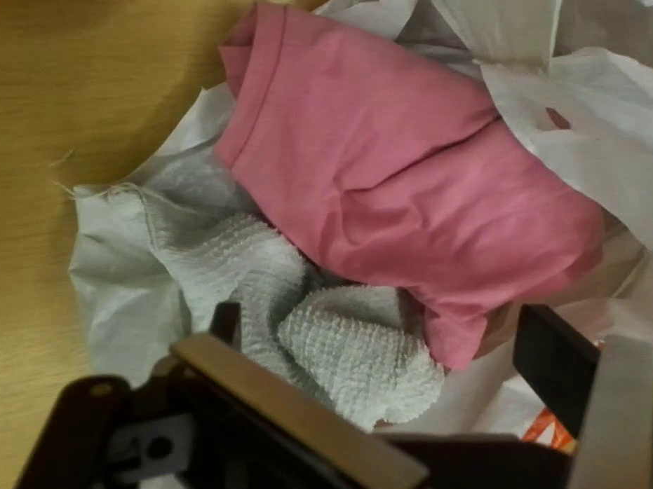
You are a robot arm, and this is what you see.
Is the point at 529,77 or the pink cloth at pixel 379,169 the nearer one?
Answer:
point at 529,77
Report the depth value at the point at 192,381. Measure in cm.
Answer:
10.7
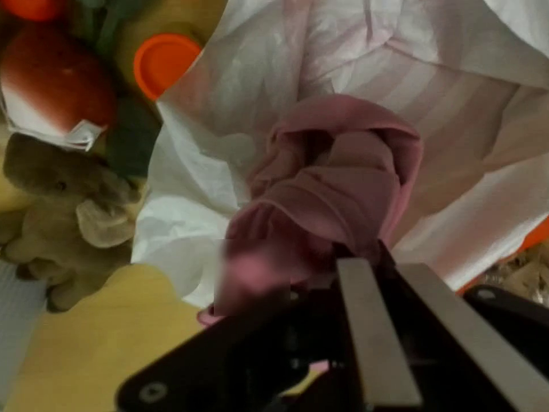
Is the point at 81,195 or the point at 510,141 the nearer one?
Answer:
point at 510,141
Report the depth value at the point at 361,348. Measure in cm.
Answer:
8.9
